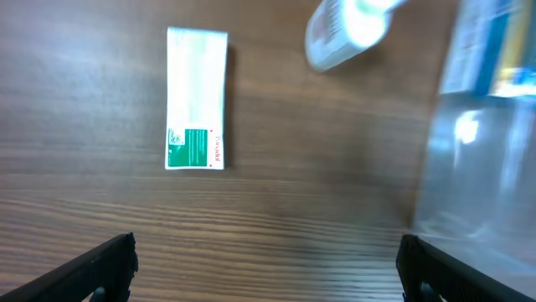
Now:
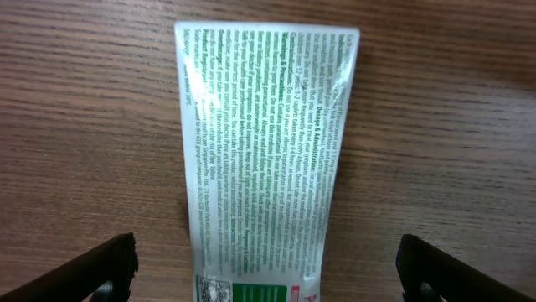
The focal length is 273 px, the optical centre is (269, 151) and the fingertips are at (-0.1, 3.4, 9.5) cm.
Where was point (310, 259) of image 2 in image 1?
[217, 115]
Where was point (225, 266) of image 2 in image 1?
[181, 119]
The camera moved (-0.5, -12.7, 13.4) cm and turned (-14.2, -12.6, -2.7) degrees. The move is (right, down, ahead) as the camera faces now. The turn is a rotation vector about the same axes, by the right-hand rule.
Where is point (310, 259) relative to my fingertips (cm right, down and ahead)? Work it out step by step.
Same point in image 1: (217, 115)
Lens distortion: small
With the camera's turn undone = (217, 115) rotated by (14.2, 12.6, 2.7) degrees = (280, 42)
Shift in y = 42 − 259 = -217 px
Pixels from centre = 42 − 151 = -109 px
Depth = (focal length × move down − pixels from centre × move ahead) ÷ shift = (273 × (-12.7) − (-109) × 13.4) ÷ (-217) = (-3467.1 − (-1460.6)) ÷ (-217) = -2006.5 ÷ (-217) = 9.2 cm
Right of the camera = (x − centre x) × depth ÷ focal length = (310 − 269) × 9.2 ÷ 273 = 1.4 cm
Down from the camera = (y − centre y) × depth ÷ focal length = (259 − 151) × 9.2 ÷ 273 = 3.6 cm
From the fingertips = (right, down, depth) − fingertips = (1.4, 3.6, 9.2) − (-0.1, 3.4, 9.5) = (1.5, 0.2, -0.3) cm
Between the fingers? yes
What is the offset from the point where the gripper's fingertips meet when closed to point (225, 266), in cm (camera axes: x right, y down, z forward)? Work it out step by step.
Same point in image 1: (181, 119)
Lens distortion: small
With the camera's turn undone = (181, 119) rotated by (14.2, 12.6, 2.7) degrees = (244, 47)
Shift in y = 47 − 266 = -219 px
Pixels from centre = 47 − 151 = -104 px
Depth = (focal length × move down − pixels from centre × move ahead) ÷ shift = (273 × (-12.7) − (-104) × 13.4) ÷ (-219) = (-3467.1 − (-1393.6)) ÷ (-219) = -2073.5 ÷ (-219) = 9.5 cm
Right of the camera = (x − centre x) × depth ÷ focal length = (225 − 269) × 9.5 ÷ 273 = -1.5 cm
Down from the camera = (y − centre y) × depth ÷ focal length = (266 − 151) × 9.5 ÷ 273 = 4.0 cm
From the fingertips = (right, down, depth) − fingertips = (-1.5, 4.0, 9.5) − (-0.1, 3.4, 9.5) = (-1.4, 0.6, 0.0) cm
Between the fingers? yes
